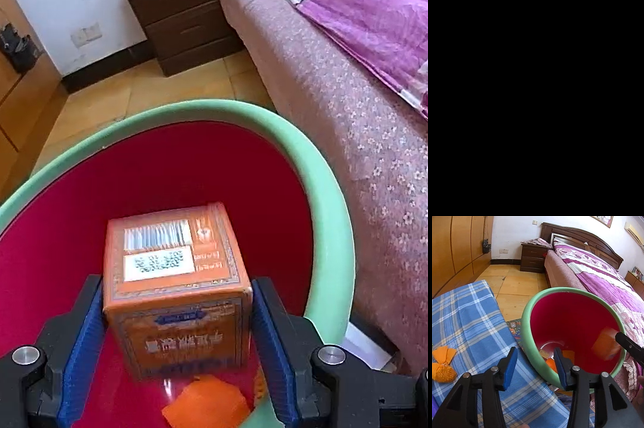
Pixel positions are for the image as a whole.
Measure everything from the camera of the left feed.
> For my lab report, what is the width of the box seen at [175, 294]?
4.2 cm
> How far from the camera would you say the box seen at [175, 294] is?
9.9 cm
